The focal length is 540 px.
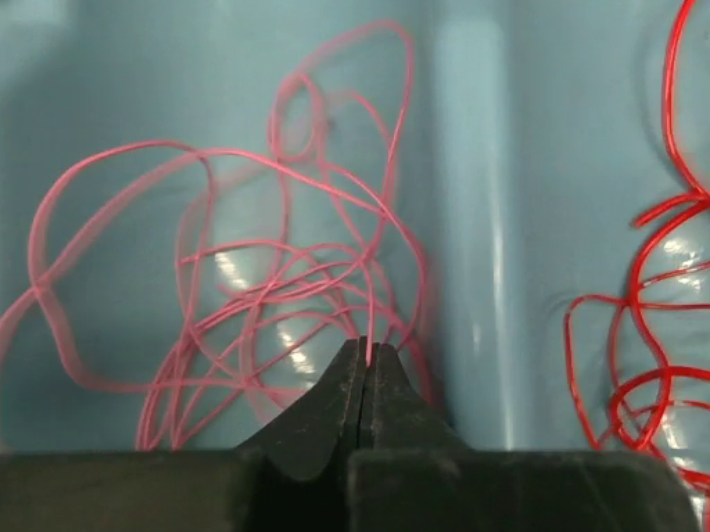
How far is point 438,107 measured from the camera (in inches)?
4.23

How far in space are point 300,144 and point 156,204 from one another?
0.165 feet

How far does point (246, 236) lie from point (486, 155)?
10.2 cm

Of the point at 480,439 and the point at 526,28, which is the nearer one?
the point at 480,439

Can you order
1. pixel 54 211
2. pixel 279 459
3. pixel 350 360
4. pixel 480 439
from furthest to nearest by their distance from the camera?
pixel 54 211, pixel 350 360, pixel 480 439, pixel 279 459

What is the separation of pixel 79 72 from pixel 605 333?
0.559ft

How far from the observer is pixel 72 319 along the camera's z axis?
0.508 ft

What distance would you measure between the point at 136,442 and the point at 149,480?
0.15 meters

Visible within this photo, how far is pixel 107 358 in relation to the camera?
164 millimetres

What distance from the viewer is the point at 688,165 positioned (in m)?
0.15

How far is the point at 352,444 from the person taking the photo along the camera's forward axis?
0.265 ft

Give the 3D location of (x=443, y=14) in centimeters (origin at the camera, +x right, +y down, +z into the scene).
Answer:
(1.8, -5.2, 11.4)

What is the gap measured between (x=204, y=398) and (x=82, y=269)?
5.4cm

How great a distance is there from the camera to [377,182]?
0.577 ft

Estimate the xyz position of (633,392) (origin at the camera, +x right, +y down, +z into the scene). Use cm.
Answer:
(7.9, 3.6, 14.8)

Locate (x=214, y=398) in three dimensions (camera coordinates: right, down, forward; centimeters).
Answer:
(-4.5, 4.3, 17.7)

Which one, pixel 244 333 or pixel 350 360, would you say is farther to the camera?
pixel 244 333

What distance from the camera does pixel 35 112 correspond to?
0.15 m

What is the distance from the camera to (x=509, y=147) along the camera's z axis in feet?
0.34

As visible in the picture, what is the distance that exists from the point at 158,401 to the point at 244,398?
2.6 cm

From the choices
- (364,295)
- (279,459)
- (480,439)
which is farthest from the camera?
(364,295)

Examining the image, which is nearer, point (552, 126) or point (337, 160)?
point (552, 126)

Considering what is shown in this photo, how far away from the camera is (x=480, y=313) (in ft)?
0.33
